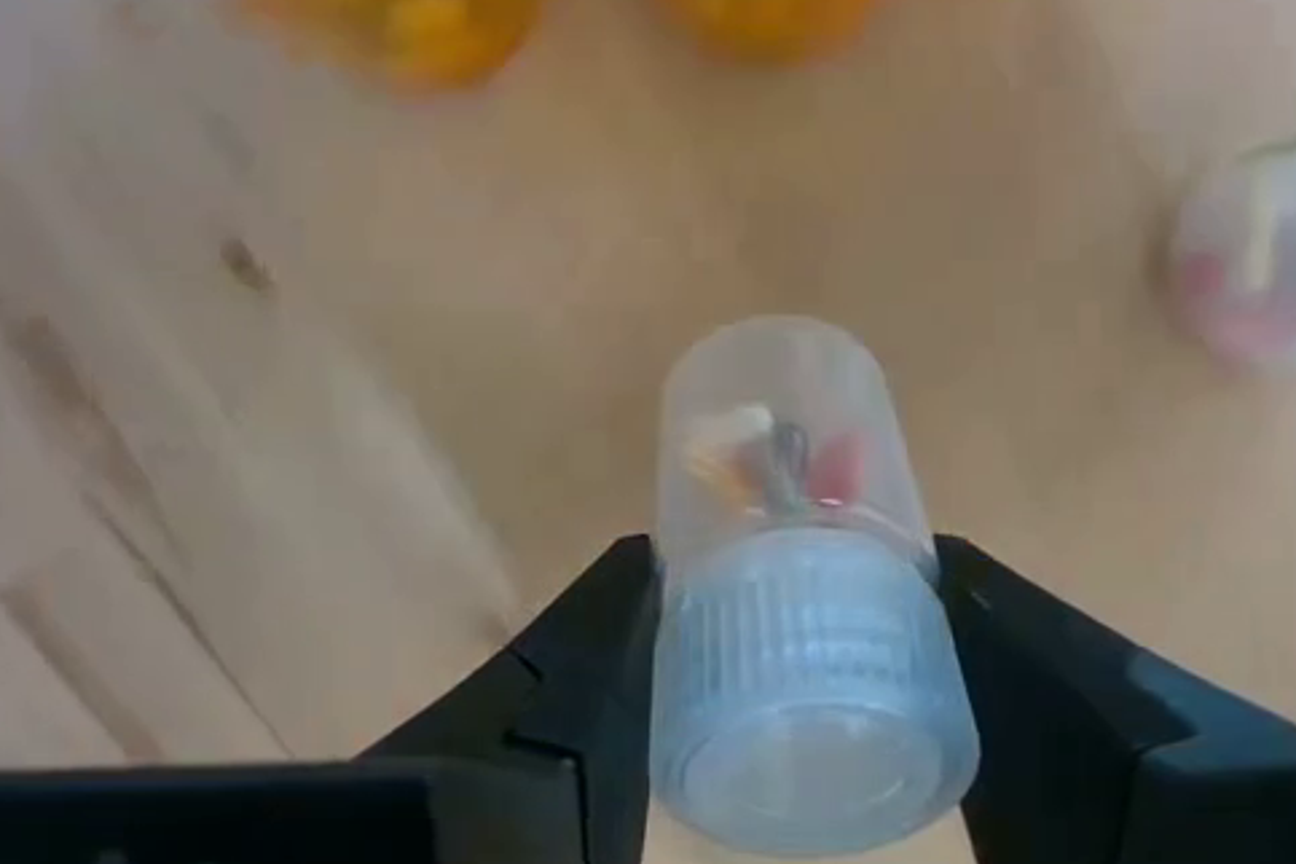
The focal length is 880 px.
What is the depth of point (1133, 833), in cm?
6.0
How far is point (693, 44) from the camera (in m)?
0.263
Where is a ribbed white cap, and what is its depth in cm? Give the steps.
Location: (798, 580)
Edge pixels: (815, 529), (815, 854)
Apparent size = 854 - 529 = 325 px
Actual size ~ 3.4 cm
Depth = focal length * actual size / apparent size = 880 * 3.4 / 325 = 9.2 cm
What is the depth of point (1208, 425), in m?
0.296
